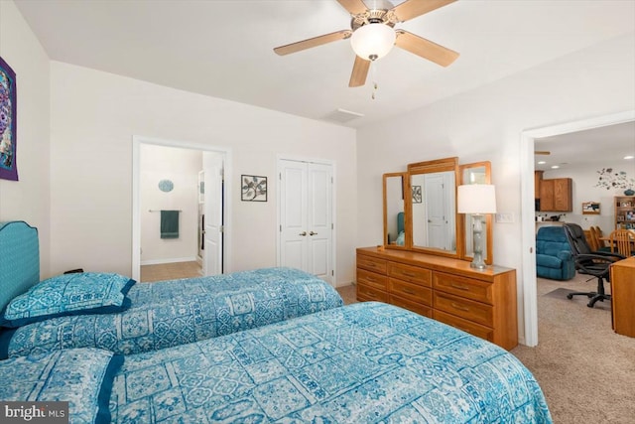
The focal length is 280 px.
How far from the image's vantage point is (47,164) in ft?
8.40

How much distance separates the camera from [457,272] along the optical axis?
9.06ft

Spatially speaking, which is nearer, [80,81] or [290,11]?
[290,11]

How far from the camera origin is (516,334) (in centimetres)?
271

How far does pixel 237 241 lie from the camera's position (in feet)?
12.1

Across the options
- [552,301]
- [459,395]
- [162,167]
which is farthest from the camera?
[162,167]

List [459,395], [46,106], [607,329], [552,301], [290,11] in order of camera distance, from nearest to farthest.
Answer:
[459,395] < [290,11] < [46,106] < [607,329] < [552,301]

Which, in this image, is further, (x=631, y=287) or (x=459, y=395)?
(x=631, y=287)

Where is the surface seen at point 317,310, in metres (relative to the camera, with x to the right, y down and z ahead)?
(0.00, 0.76, 2.16)

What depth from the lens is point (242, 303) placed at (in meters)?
1.95

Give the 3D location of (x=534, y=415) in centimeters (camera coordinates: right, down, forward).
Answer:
(90, 84, 115)

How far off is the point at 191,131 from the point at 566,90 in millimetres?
3832

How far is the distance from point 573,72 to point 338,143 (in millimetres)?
2904

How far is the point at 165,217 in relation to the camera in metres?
6.64

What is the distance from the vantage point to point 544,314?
3.43 metres

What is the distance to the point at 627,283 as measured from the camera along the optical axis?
2.88m

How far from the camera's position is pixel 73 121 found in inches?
108

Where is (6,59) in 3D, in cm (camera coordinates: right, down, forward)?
(-202, -99, 181)

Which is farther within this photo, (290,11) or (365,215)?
(365,215)

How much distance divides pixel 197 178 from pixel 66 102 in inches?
165

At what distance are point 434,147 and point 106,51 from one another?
3.60 metres

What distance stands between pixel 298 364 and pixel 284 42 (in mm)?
2355

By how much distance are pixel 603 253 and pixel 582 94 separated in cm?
257
